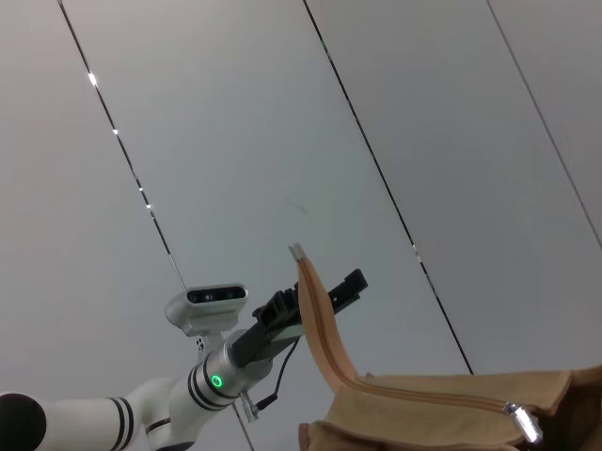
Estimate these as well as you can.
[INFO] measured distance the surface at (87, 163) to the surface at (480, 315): 67.9 centimeters
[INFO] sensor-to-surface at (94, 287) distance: 88.6 centimeters
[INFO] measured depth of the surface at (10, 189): 87.2 centimeters
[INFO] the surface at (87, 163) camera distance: 90.7 centimeters
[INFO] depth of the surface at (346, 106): 104.7 centimeters
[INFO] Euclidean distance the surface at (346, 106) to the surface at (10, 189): 57.4 centimeters
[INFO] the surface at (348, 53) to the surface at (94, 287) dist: 58.8 centimeters
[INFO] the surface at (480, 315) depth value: 94.1 centimeters
